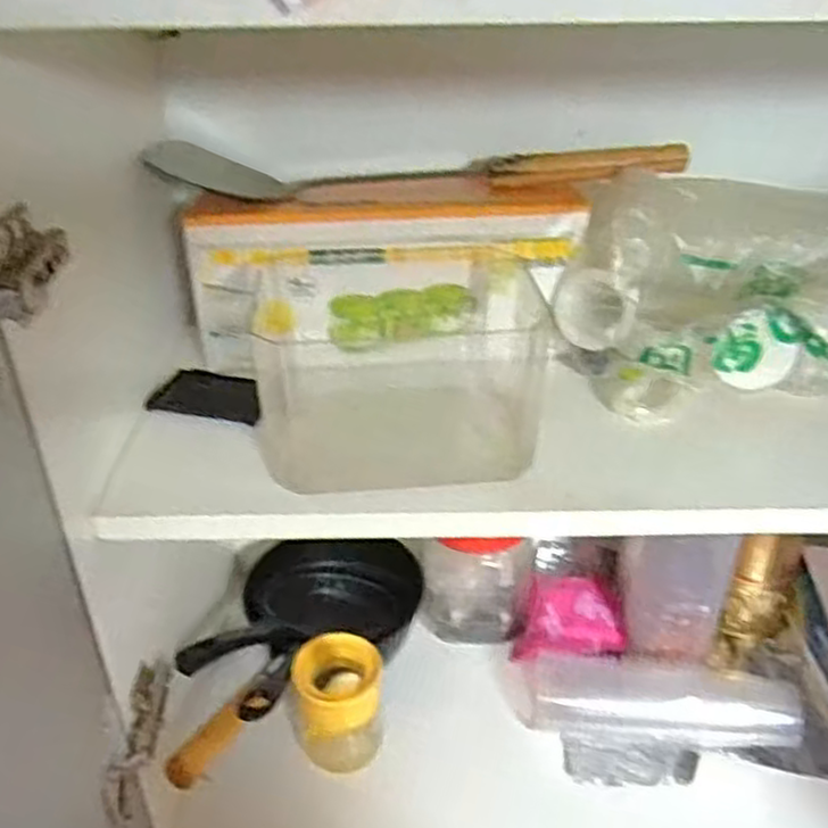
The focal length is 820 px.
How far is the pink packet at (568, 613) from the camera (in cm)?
76.7
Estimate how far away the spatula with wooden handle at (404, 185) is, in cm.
58.7
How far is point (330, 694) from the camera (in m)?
0.63
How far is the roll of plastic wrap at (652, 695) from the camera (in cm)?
68.4
